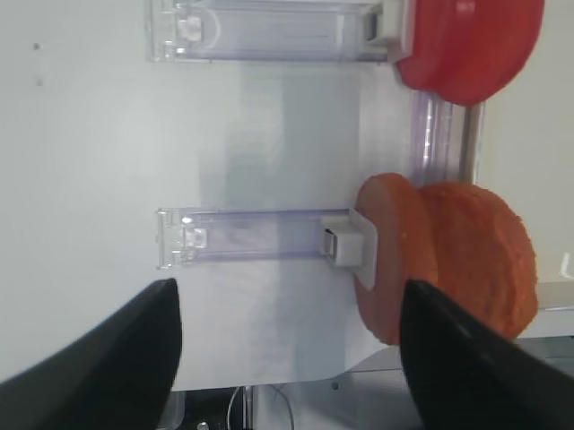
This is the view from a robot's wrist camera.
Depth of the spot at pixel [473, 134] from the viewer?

29.1 cm

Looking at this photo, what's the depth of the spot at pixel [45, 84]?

25.8 cm

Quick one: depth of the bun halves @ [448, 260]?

24.9 cm

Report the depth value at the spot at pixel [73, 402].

6.5 cm

